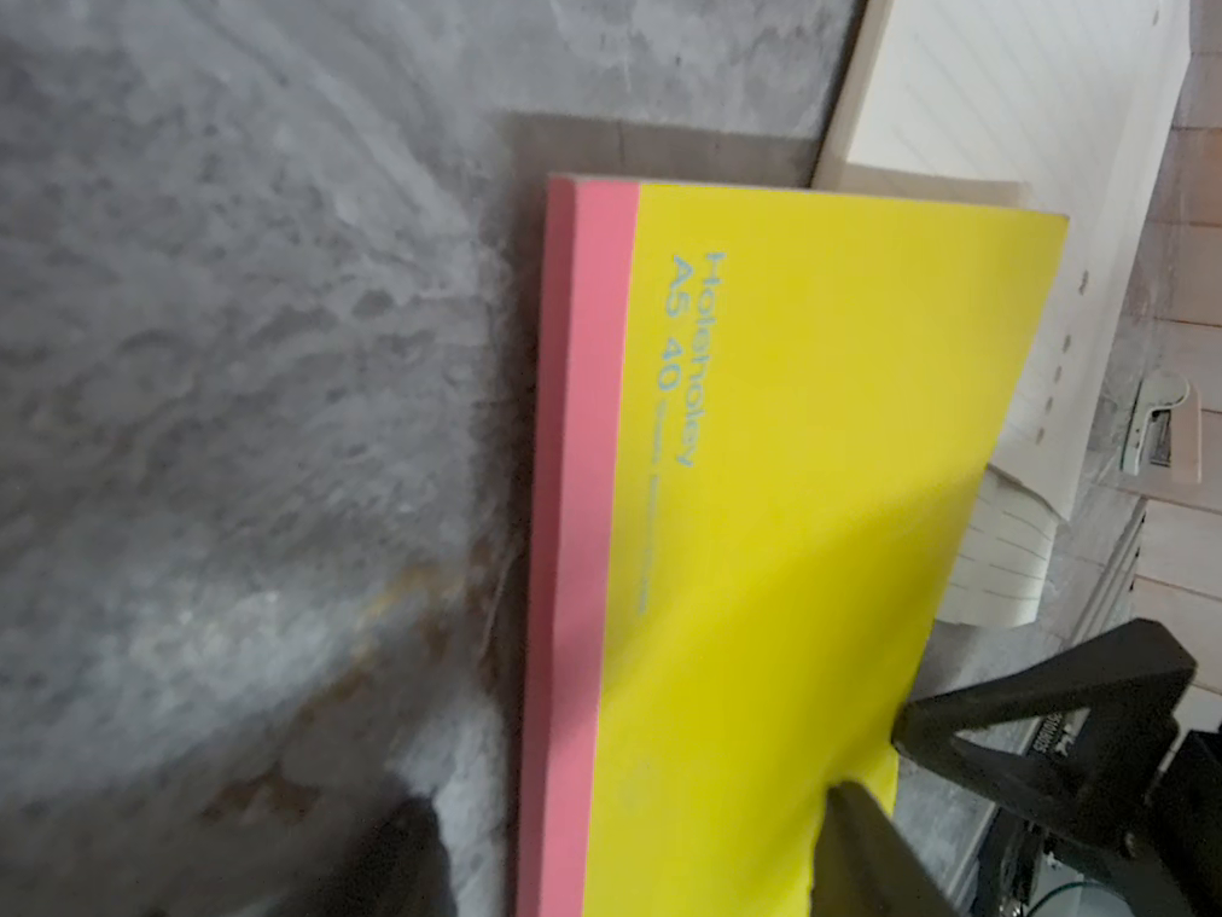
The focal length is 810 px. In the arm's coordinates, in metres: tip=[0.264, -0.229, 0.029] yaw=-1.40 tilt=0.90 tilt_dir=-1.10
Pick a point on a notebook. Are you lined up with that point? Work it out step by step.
Notebook: at (785, 341)
Going straight down, the gripper lands at: (548, 765)
Offset right in the picture ≈ 0.046 m
Offset up in the picture ≈ 0.044 m
Picture right, in the arm's axes = (cos(yaw), sin(yaw)) = (cos(-1.40), sin(-1.40)) = (0.170, -0.985)
Picture up, in the arm's axes = (-sin(yaw), cos(yaw)) = (0.985, 0.170)
Move = offset right · picture right + offset up · picture up = 0.046 · (0.170, -0.985) + 0.044 · (0.985, 0.170) = (0.051, -0.038) m
New position = tip + move = (0.264, -0.229) + (0.051, -0.038) = (0.315, -0.267) m
Length of the move = √(0.051² + (-0.038)²) = 0.064 m
Lined up (within 0.02 m)? 0.064 ≥ 0.02, so no
